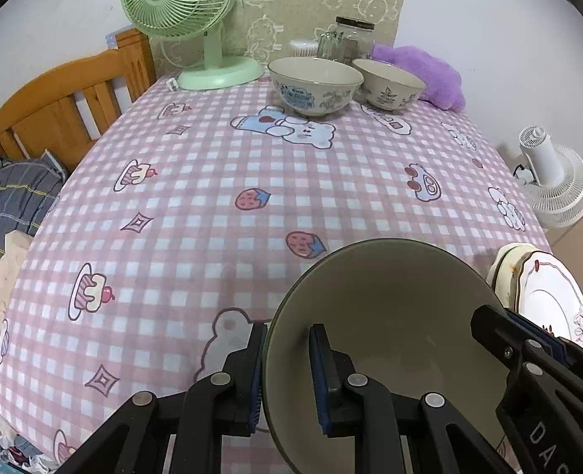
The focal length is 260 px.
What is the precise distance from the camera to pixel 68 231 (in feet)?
0.648

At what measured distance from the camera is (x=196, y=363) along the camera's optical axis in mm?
146

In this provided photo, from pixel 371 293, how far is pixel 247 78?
436 mm

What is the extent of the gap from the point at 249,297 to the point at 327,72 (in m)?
0.335

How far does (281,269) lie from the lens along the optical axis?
192 millimetres

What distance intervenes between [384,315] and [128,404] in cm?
12.8

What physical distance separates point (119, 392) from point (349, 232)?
0.222 meters

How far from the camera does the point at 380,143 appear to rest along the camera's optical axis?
307 millimetres

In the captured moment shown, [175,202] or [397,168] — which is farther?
[397,168]

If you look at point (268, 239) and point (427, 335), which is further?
point (268, 239)

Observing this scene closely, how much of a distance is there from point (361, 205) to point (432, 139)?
0.743 ft

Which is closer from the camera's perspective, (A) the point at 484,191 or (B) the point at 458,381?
(B) the point at 458,381

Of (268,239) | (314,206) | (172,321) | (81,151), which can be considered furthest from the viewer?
(81,151)

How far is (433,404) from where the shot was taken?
0.056m

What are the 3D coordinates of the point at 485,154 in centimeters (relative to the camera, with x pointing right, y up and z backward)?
(35.4, 16.2, -35.6)

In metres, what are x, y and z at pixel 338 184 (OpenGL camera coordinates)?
(0.047, 0.053, -0.251)

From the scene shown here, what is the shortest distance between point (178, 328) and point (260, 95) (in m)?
0.361

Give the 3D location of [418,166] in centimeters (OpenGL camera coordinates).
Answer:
(15.9, 9.3, -28.9)

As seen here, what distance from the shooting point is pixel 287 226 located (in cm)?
21.5

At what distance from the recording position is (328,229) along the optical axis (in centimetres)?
21.7

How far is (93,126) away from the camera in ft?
1.841

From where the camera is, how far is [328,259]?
0.114m

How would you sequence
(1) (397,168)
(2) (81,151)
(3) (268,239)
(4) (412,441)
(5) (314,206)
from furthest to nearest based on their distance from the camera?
(2) (81,151)
(1) (397,168)
(5) (314,206)
(3) (268,239)
(4) (412,441)
